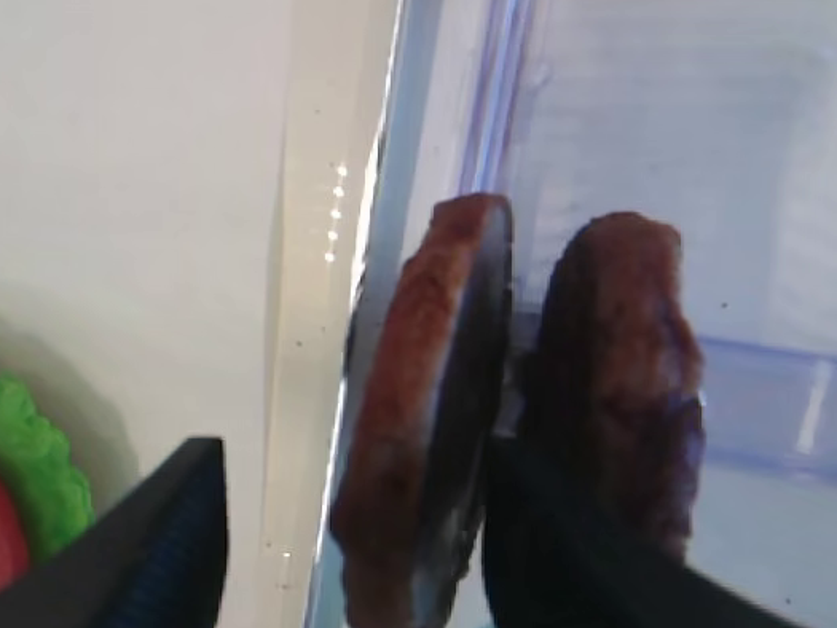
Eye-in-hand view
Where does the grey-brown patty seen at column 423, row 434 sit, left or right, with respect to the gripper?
right

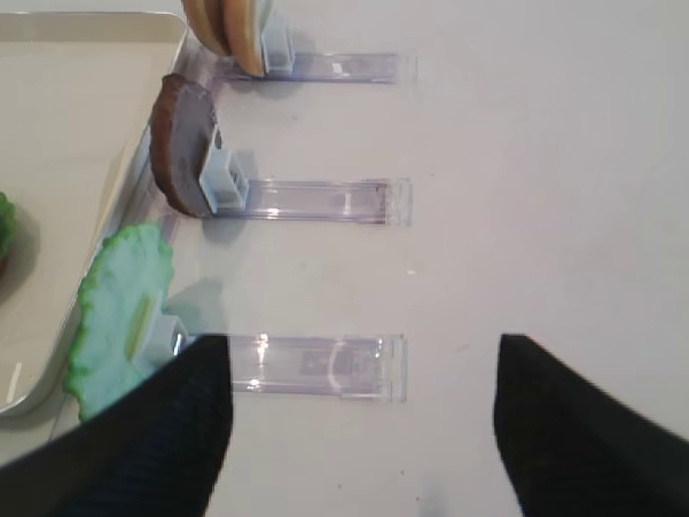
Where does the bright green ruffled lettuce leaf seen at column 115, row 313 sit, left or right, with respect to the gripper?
left

